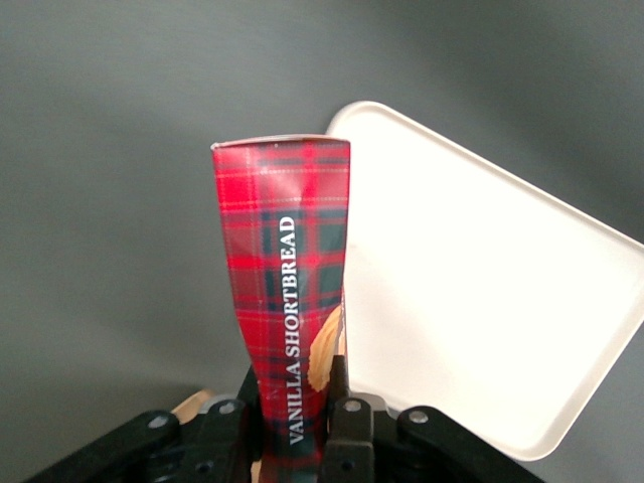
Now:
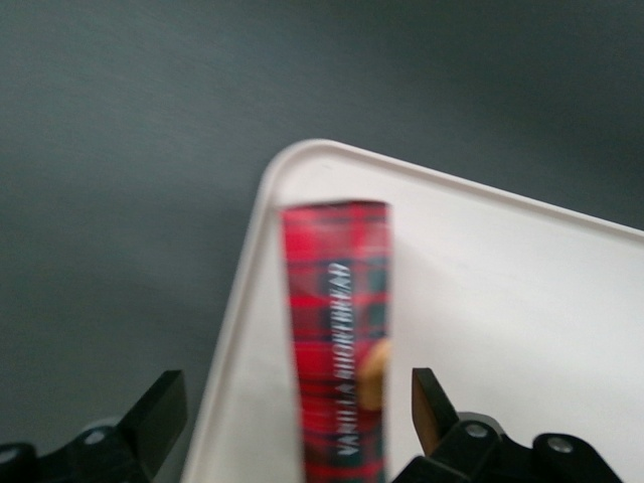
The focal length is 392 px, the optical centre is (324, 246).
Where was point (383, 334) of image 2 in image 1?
moved
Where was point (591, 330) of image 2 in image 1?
[514, 257]
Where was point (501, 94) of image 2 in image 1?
[496, 96]
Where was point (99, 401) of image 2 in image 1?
[199, 248]
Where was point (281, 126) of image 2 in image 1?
[351, 88]
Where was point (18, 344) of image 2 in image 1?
[153, 201]
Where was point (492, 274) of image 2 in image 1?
[463, 211]
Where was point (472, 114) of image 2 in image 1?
[475, 105]
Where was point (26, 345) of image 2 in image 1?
[158, 203]
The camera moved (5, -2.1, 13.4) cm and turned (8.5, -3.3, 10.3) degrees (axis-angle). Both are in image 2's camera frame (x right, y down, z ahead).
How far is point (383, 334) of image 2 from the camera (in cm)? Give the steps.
Match in image 1: it moved, so can't triangulate
Depth by eye ≈ 15.4 cm
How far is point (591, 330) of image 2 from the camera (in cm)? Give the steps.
Match in image 1: (514, 257)
Lens distortion: small
With the camera's turn undone = (514, 257) rotated by (-8.5, 3.3, -10.3) degrees = (549, 279)
Parallax in y = 279 − 330 = -51 px
Pixels from centre = 279 − 246 = 33 px
Depth = (focal length × move down − pixels from centre × move ahead) ÷ parallax = (392 × (-2.1) − 33 × 13.4) ÷ (-51) = (-823.2 − 442.2) ÷ (-51) = -1265.4 ÷ (-51) = 24.8 cm
